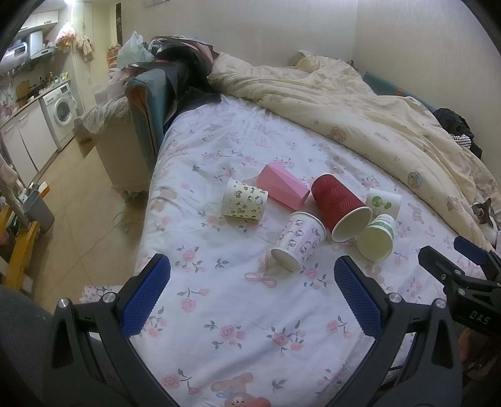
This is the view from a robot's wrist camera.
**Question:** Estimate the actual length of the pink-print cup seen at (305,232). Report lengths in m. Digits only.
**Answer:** 0.089

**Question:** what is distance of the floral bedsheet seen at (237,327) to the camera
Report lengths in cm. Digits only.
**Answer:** 21.2

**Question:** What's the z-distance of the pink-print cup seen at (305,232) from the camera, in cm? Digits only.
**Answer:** 26.8

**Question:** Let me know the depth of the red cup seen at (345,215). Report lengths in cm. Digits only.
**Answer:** 28.6

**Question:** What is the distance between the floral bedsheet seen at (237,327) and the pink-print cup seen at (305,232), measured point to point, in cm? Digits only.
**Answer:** 16.2

